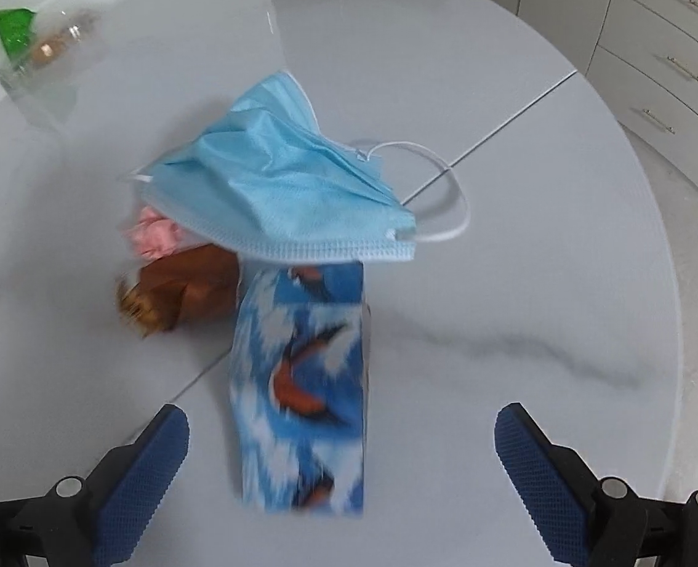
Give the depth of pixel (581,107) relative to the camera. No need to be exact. Roughly 24 centimeters
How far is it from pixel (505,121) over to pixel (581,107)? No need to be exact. Roughly 9 centimeters
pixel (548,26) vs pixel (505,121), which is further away Pixel (548,26)
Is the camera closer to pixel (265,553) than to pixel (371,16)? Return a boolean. True
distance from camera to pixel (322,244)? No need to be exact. Roughly 16 centimeters
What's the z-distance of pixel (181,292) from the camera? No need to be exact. Roughly 17 centimeters
